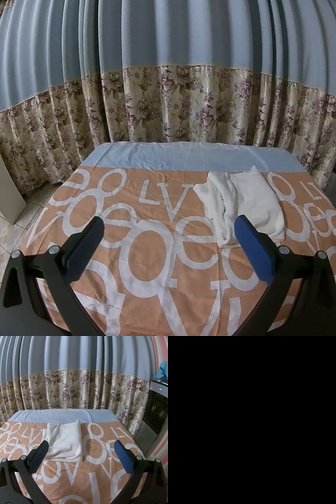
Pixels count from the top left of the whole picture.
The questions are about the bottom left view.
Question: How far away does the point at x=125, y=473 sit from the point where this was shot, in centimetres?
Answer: ~24.4 centimetres

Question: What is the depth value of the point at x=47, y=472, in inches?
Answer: ~9.3 inches

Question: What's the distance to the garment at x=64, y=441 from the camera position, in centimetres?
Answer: ~38.0 centimetres

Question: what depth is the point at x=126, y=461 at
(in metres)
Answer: ~0.070 metres

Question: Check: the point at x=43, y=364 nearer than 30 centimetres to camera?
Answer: No

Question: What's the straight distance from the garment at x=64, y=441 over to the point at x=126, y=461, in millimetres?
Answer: ~347 millimetres

